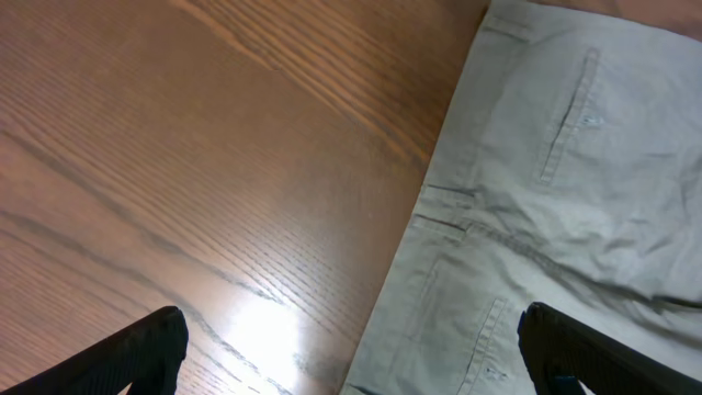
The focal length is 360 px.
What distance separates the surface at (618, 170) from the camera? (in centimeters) 35.1 cm
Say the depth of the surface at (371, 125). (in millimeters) 345 mm
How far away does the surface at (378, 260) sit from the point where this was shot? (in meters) 0.346 m
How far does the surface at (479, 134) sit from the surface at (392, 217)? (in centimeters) 11.8 cm
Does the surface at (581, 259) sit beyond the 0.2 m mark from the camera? yes
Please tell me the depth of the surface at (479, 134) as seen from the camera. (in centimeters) 34.7 cm
